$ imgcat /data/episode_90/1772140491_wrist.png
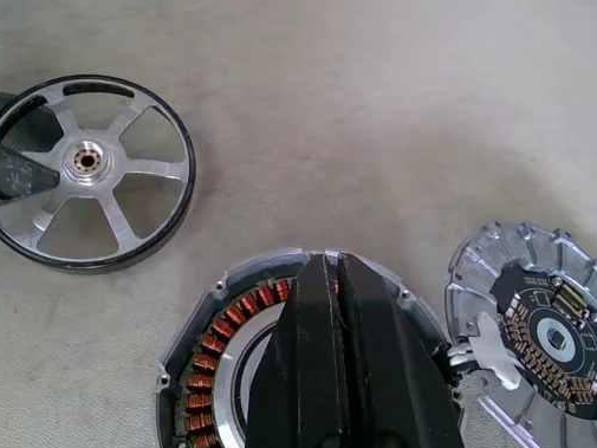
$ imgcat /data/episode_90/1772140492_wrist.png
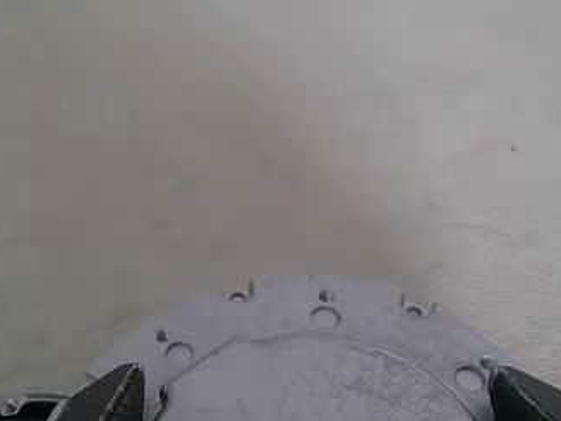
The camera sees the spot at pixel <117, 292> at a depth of 15 cm.
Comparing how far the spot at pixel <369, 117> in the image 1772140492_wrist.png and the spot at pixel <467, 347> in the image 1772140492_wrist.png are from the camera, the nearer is the spot at pixel <467, 347> in the image 1772140492_wrist.png.
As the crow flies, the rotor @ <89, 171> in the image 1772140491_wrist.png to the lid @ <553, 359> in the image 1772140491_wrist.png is 18 cm.
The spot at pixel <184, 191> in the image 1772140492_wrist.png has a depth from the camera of 17 cm.
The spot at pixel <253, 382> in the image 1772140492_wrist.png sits 10 cm from the camera.
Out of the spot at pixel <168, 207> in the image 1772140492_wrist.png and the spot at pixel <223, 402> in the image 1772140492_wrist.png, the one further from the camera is the spot at pixel <168, 207> in the image 1772140492_wrist.png.
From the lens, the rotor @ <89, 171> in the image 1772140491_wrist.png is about 18 cm away.
